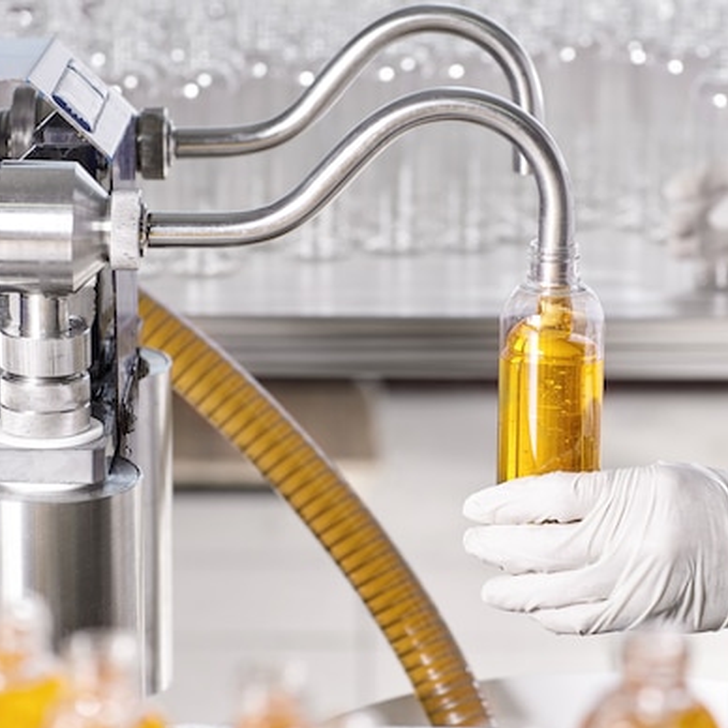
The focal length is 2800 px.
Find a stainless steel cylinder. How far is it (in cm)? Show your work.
Pixel: (156, 503)
Endpoints: (149, 349), (160, 687)
Size in pixels = √((160 - 149)² + (687 - 349)²) = 338 px
Physical size ≈ 21.4 cm
Depth = focal length × physical size / size in pixels = 2800 × 21.4 / 338 = 177.3 cm
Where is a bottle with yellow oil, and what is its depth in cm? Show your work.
Pixel: (550, 372)
Endpoints: (545, 471), (556, 257)
Size in pixels = √((556 - 545)² + (471 - 257)²) = 214 px
Physical size ≈ 13.3 cm
Depth = focal length × physical size / size in pixels = 2800 × 13.3 / 214 = 174.0 cm
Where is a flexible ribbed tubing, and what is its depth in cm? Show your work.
Pixel: (323, 515)
Endpoints: (143, 293), (488, 725)
Size in pixels = √((488 - 143)² + (725 - 293)²) = 553 px
Physical size ≈ 38.7 cm
Depth = focal length × physical size / size in pixels = 2800 × 38.7 / 553 = 195.9 cm
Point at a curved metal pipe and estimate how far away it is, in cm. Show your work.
Pixel: (364, 152)
Endpoints: (147, 220), (556, 149)
Size in pixels = √((556 - 147)² + (220 - 149)²) = 415 px
Physical size ≈ 23.8 cm
Depth = focal length × physical size / size in pixels = 2800 × 23.8 / 415 = 160.6 cm
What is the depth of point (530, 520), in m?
1.856
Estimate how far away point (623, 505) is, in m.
1.862
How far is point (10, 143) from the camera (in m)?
1.635
